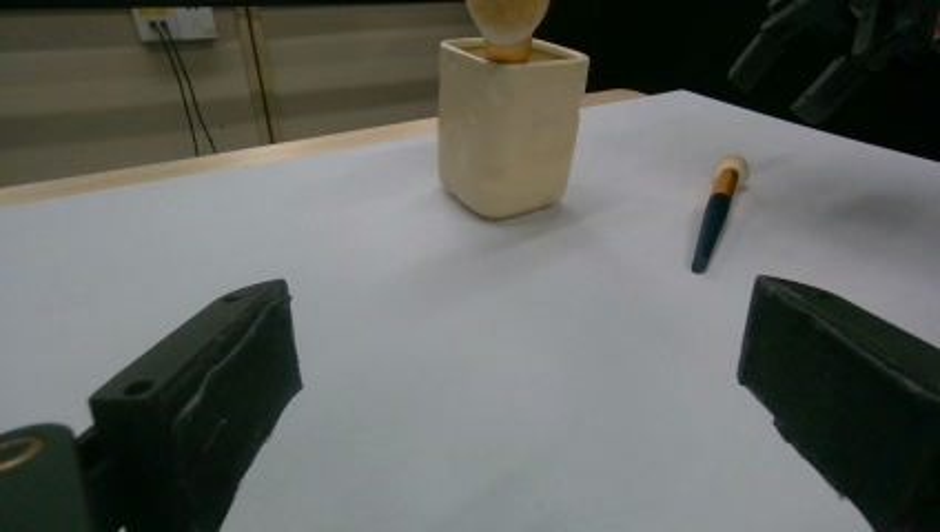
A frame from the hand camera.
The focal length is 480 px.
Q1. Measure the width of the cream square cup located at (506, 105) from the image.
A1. About 0.096 metres across.

